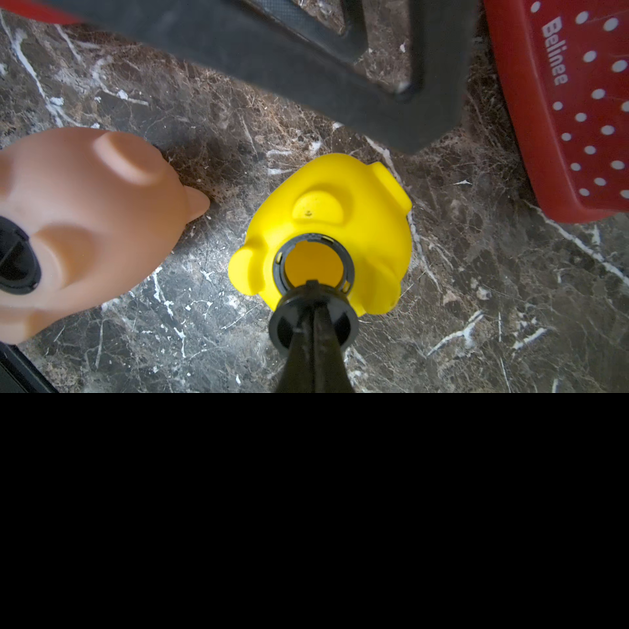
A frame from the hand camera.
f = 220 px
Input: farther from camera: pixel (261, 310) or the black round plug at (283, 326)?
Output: pixel (261, 310)
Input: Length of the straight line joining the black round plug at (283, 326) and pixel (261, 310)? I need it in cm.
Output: 15 cm
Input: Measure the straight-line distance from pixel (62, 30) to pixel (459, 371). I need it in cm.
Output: 50 cm
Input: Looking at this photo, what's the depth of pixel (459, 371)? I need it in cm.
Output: 23 cm
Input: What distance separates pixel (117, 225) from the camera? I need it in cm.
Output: 12 cm
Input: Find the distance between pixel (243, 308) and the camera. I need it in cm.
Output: 22 cm
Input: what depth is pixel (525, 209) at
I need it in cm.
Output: 23 cm
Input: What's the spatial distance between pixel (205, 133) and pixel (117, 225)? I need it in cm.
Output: 11 cm
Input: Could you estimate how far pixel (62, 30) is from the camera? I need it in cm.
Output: 20 cm
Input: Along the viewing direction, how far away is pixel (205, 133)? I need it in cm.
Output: 21 cm
